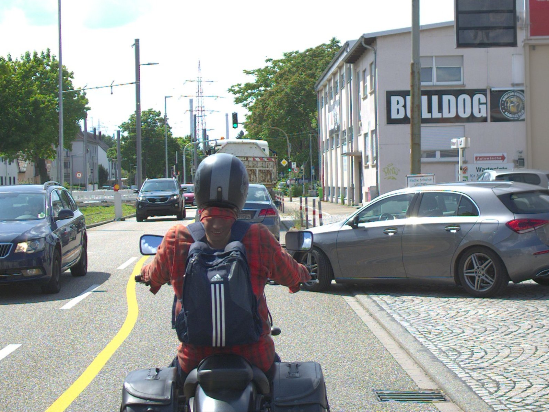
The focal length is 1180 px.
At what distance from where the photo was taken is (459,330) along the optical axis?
11.6m

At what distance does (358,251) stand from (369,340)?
4.15m

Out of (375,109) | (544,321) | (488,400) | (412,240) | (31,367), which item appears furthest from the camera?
(375,109)

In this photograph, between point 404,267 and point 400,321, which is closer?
point 400,321

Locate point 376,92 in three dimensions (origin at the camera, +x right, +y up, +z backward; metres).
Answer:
(4.84, 5.36, -55.82)

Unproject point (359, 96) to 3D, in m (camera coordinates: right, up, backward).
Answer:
(4.63, 5.89, -63.73)

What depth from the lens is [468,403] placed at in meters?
8.18

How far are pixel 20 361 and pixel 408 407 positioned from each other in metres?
3.66

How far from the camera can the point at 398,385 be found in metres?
9.08

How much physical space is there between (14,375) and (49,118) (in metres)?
66.6

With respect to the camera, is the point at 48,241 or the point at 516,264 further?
the point at 48,241

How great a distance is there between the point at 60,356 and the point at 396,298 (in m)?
5.87

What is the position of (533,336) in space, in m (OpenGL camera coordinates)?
(2.43, -1.22, -11.05)

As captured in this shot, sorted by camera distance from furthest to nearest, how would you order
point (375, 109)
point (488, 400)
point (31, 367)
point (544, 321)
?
point (375, 109), point (544, 321), point (31, 367), point (488, 400)

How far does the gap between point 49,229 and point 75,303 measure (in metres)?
1.65

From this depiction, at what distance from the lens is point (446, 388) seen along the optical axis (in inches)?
350

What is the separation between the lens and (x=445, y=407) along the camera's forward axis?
8.36m

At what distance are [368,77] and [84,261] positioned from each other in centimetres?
4310

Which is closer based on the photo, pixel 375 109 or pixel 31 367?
pixel 31 367

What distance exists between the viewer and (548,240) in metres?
14.0

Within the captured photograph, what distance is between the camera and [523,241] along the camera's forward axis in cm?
1397

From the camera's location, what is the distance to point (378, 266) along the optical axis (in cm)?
1543

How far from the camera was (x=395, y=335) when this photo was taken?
11872mm
